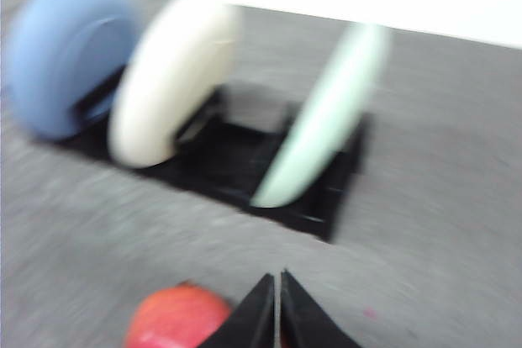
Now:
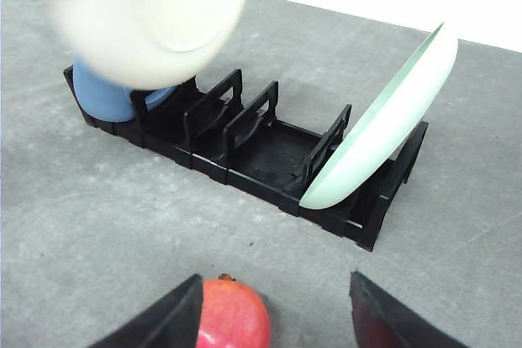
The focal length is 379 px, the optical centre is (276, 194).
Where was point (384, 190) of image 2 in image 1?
[337, 183]
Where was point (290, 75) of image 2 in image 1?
[241, 76]
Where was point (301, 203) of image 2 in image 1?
[253, 203]
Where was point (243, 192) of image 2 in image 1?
[201, 197]
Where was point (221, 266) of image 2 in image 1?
[182, 274]
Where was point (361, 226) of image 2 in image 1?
[319, 220]
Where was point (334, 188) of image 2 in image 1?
[284, 185]
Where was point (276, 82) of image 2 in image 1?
[224, 85]
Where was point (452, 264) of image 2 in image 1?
[409, 248]
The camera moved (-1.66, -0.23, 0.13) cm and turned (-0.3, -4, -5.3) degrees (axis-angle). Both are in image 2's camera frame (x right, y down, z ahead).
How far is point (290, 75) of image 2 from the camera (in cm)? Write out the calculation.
Same point in image 1: (241, 76)
Lens distortion: small
Without the rotation = (241, 76) rotated by (0.3, 4, 5.3) degrees = (279, 73)
Disparity in x = 279 - 290 = -11 px
Pixels from centre = 279 - 276 = 3 px
Depth = (focal length · move right - pixels from centre · move ahead) / disparity = (379 · (-1.66) - 3 · 0.13) / (-11) = (-629.14 - 0.39) / (-11) = -629.53 / (-11) = 57.2 cm
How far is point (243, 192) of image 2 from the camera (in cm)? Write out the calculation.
Same point in image 1: (201, 197)
Lens distortion: small
Without the rotation = (201, 197) rotated by (0.3, 4, 5.3) degrees = (228, 189)
Disparity in x = 228 - 243 = -15 px
Pixels from centre = 228 - 276 = -48 px
Depth = (focal length · move right - pixels from centre · move ahead) / disparity = (379 · (-1.66) - (-48) · 0.13) / (-15) = (-629.14 - (-6.24)) / (-15) = -622.9 / (-15) = 41.5 cm
